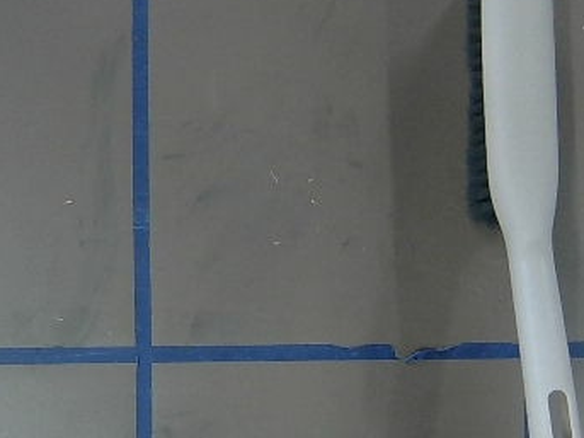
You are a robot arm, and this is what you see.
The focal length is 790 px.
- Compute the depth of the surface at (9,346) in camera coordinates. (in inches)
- 18.1 inches
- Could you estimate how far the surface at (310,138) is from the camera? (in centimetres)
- 48.6 centimetres
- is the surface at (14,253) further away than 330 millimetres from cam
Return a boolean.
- True
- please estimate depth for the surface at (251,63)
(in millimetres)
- 484 millimetres
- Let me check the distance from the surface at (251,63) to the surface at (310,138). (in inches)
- 2.3 inches
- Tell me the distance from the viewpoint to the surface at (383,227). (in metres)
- 0.489 metres
